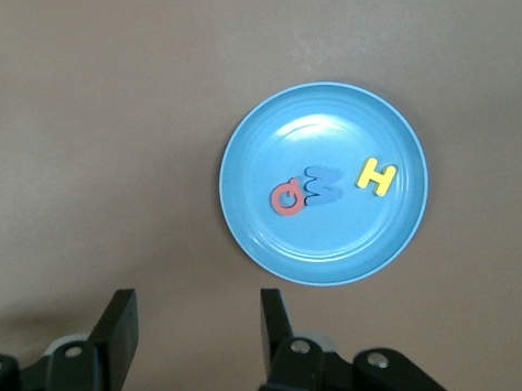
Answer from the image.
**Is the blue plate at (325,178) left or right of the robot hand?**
right

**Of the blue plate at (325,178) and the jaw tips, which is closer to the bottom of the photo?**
the jaw tips

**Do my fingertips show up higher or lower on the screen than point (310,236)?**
lower

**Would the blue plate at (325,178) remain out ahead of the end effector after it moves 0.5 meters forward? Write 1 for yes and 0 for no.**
0

